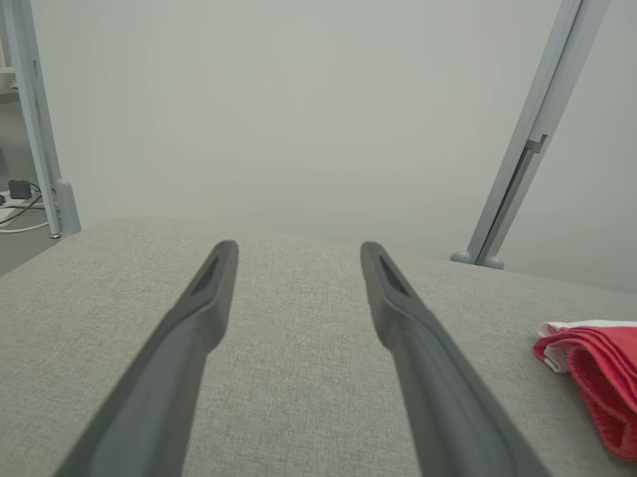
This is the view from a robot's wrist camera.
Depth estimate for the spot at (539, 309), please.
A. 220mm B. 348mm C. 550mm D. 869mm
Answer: B
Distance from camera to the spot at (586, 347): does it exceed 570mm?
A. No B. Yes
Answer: A
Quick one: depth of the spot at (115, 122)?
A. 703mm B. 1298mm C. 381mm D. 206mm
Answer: A
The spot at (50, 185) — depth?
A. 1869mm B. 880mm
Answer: B
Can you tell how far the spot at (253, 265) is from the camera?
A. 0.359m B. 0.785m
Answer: A
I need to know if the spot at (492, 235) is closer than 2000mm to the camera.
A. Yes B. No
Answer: A
